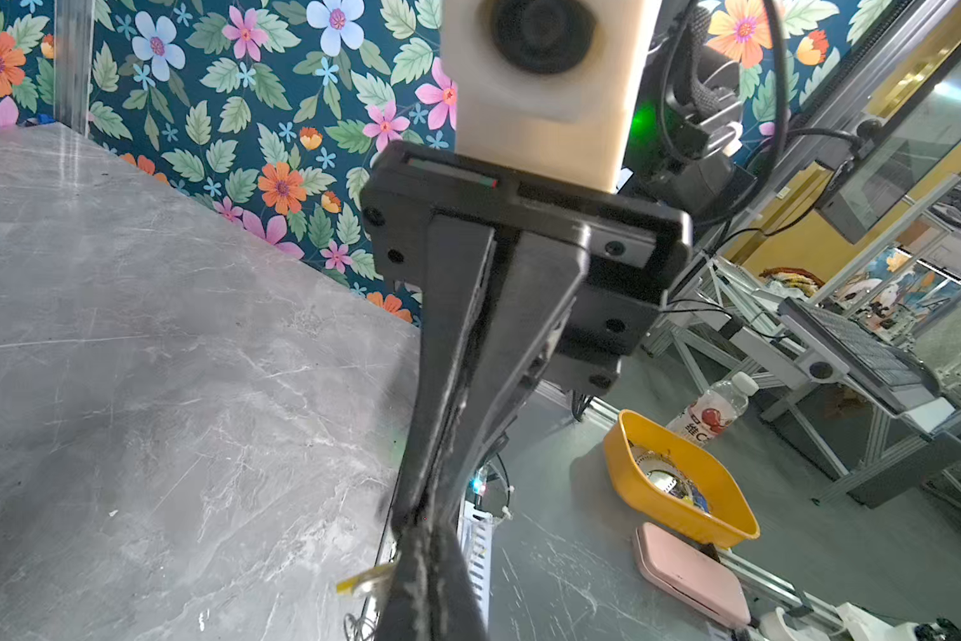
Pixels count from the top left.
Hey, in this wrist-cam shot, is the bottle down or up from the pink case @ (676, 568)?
Up.
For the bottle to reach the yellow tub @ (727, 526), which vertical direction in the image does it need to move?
Down.
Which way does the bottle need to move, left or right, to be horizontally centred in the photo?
Left.
